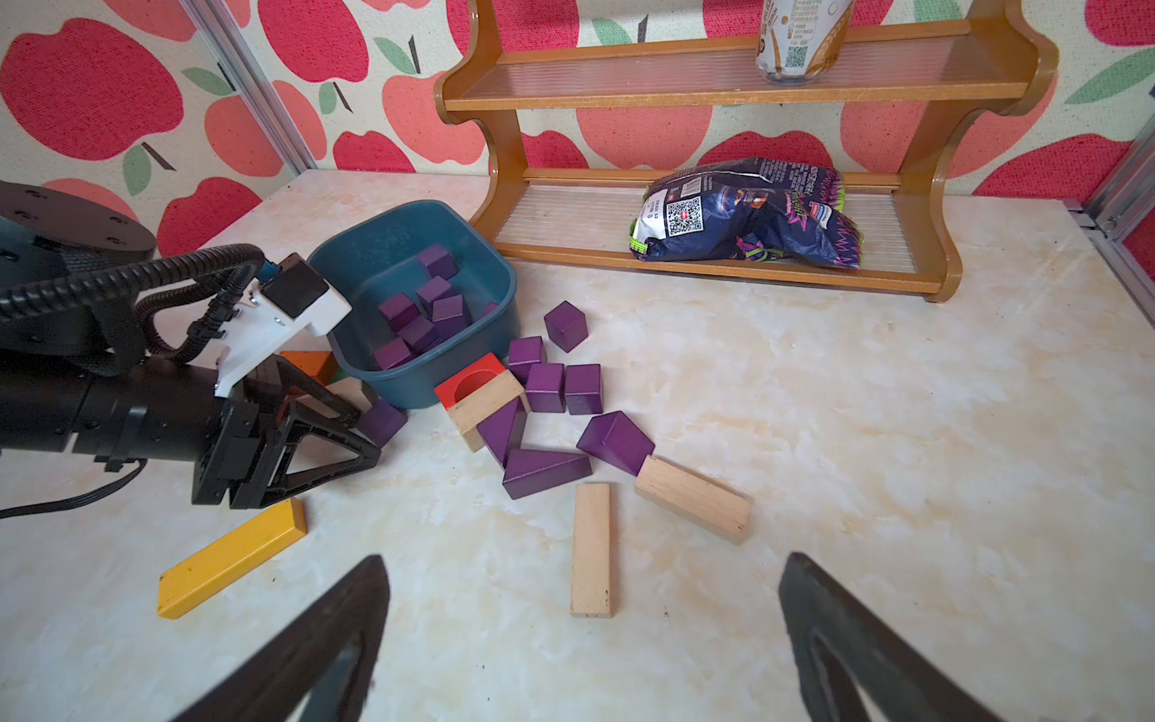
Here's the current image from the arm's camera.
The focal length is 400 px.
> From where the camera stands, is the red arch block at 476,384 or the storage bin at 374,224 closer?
The red arch block
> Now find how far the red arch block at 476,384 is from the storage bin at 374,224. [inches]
Approx. 9.6 in
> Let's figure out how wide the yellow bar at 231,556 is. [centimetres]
Approx. 3.3 cm
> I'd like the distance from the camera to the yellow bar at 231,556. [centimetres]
Approx. 28.9 cm
